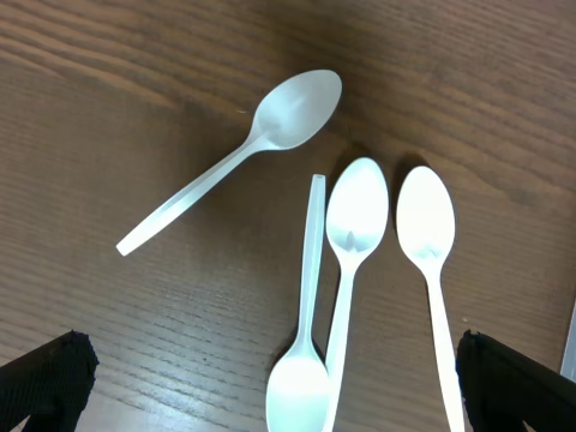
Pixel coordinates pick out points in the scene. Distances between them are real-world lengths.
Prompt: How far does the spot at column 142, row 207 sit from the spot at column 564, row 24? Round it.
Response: 31 centimetres

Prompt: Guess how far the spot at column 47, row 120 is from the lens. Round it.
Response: 23 centimetres

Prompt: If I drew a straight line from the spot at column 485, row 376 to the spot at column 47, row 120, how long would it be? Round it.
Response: 26 centimetres

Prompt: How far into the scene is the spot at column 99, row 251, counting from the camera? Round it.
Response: 23 centimetres

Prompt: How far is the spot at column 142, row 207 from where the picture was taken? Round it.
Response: 23 centimetres

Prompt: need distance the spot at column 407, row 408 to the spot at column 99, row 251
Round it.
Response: 21 centimetres

